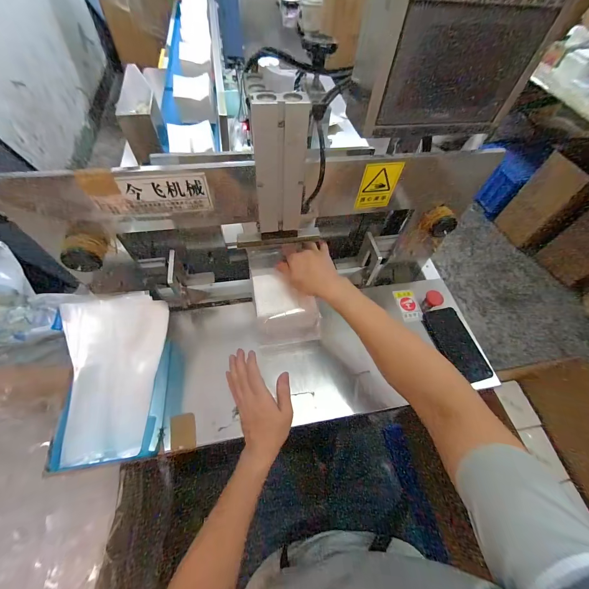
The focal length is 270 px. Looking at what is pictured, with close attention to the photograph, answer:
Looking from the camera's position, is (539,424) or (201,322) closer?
(201,322)

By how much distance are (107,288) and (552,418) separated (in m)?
1.117

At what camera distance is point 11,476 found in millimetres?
625

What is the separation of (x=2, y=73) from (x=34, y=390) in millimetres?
1772

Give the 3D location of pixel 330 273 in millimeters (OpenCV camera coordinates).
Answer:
(60, -35, 441)

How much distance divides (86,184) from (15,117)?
1782 mm

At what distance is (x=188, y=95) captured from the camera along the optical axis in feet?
2.852

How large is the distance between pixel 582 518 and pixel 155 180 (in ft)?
1.811

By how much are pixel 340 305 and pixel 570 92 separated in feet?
6.729

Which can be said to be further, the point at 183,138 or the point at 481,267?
the point at 481,267

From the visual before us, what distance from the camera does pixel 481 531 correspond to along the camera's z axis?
253 millimetres

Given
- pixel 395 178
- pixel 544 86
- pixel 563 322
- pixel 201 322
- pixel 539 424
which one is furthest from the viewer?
pixel 544 86

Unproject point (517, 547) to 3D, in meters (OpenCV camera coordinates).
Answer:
(0.191, 0.216, 0.227)

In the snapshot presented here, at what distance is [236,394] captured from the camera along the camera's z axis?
0.450 meters

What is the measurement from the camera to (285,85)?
2.816 feet

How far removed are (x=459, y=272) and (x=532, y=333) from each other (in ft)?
1.591

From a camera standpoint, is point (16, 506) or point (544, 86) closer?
point (16, 506)

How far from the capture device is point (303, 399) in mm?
491

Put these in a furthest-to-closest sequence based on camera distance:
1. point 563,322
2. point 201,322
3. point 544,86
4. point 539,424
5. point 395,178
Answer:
point 544,86, point 563,322, point 539,424, point 201,322, point 395,178

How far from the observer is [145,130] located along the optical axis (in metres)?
0.701

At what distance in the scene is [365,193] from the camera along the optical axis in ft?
1.401

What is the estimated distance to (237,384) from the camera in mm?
449

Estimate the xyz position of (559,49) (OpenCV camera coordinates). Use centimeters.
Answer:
(148.7, -137.4, 147.8)
